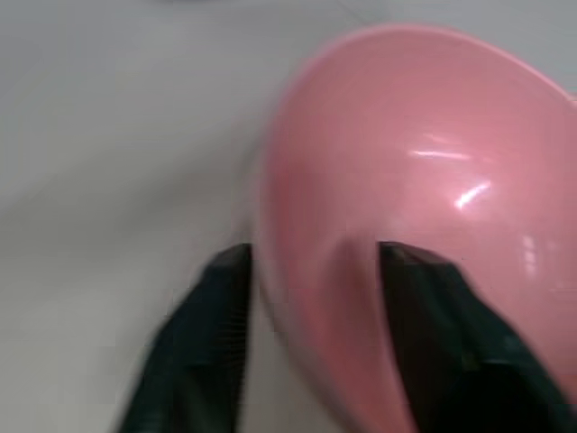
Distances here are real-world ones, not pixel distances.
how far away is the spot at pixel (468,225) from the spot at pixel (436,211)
Approximately 1.5cm.
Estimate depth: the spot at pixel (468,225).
Approximately 14.3cm.
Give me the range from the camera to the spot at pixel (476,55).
Approximately 13.0cm.
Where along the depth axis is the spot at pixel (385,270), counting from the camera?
Approximately 9.2cm.
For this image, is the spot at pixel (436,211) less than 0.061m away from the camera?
Nope.
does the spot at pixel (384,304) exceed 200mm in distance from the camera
Nope.
